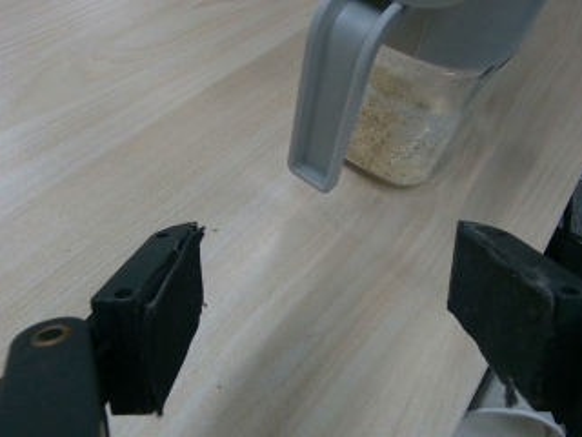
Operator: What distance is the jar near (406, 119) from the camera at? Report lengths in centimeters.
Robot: 15.9cm
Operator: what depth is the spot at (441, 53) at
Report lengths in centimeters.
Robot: 13.0cm
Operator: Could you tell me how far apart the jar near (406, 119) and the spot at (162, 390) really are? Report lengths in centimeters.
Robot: 13.2cm
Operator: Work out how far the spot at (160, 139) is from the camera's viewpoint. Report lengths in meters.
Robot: 0.201m
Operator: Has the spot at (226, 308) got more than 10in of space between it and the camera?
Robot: no
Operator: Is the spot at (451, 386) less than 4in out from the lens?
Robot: no
